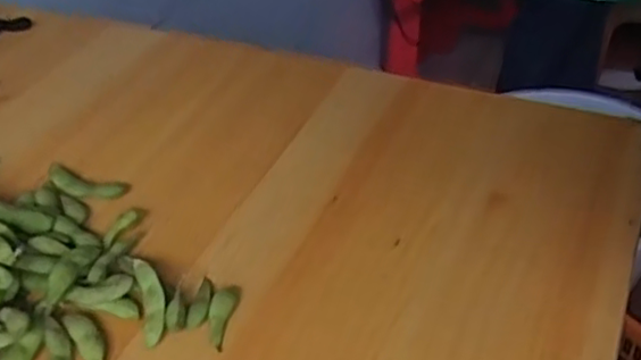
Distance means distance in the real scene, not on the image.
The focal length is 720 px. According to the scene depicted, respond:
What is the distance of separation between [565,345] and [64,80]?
39.4cm

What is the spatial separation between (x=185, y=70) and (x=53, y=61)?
4.36 inches

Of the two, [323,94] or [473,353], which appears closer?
[473,353]

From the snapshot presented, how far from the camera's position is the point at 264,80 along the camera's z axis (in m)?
0.514

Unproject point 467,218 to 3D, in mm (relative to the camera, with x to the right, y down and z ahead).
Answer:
(85, 22, 412)

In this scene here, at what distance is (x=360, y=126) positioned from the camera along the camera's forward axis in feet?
1.609

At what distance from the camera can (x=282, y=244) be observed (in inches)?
15.76

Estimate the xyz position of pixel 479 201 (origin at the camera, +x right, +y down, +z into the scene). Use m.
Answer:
(0.093, 0.013, 0.419)

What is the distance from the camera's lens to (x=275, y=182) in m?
0.462

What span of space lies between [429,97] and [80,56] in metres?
0.263

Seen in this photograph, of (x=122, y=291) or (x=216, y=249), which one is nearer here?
(x=122, y=291)

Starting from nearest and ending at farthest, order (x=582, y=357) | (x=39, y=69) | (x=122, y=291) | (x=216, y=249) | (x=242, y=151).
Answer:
(x=582, y=357) → (x=122, y=291) → (x=216, y=249) → (x=242, y=151) → (x=39, y=69)

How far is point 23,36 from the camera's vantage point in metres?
0.614

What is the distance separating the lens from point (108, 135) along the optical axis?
0.505m

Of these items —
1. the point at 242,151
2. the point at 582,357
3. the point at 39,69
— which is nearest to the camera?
the point at 582,357

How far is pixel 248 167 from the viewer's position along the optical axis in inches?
19.46

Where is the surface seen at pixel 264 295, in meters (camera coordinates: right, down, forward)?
(-0.029, 0.060, 0.370)

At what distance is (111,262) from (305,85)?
0.640 ft

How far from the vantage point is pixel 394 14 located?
170.5cm

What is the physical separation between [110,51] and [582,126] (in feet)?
1.138

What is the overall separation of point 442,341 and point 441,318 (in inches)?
0.57

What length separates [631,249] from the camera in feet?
1.270

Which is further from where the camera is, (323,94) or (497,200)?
(323,94)
